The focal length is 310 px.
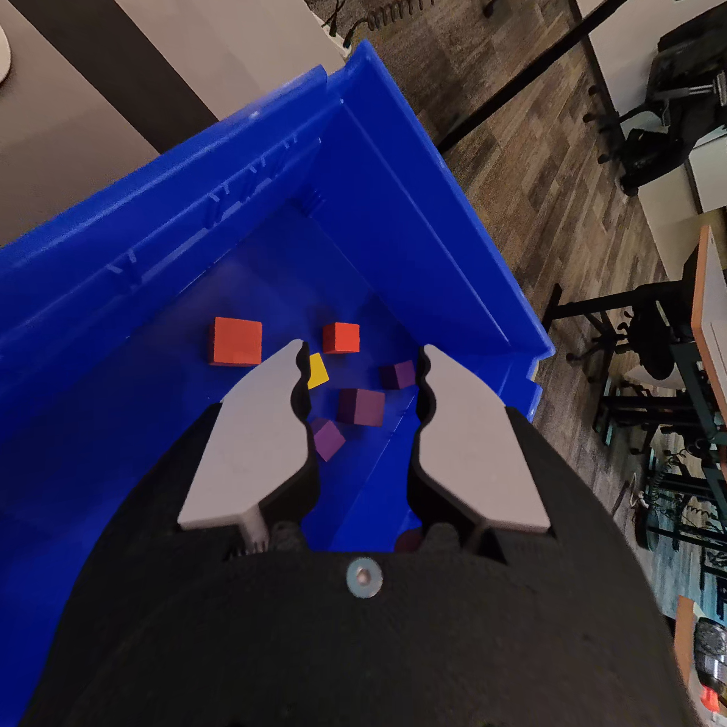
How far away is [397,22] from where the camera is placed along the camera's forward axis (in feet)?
4.813

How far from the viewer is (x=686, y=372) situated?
157.5cm

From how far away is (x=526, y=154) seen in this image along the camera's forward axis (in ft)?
6.912

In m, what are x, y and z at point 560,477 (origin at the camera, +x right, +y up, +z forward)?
(0.046, -0.027, 0.071)

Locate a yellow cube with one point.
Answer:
(318, 372)

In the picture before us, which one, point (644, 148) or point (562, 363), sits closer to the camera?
point (562, 363)

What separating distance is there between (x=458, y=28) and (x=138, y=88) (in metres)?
2.468

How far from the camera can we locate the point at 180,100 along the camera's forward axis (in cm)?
18.7

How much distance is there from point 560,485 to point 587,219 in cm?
342.3

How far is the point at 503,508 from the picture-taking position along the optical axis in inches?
2.55

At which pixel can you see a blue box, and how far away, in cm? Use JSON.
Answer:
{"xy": [425, 220], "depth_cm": 19.0}

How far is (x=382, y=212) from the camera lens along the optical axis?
19.9cm

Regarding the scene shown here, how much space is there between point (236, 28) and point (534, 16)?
136.97 inches

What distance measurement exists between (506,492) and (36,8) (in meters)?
0.298

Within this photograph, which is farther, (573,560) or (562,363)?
(562,363)

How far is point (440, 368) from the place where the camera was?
0.109m

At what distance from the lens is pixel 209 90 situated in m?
0.198

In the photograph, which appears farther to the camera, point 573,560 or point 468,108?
point 468,108

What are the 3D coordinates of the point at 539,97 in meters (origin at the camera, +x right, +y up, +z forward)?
(1.312, 1.981, 2.275)
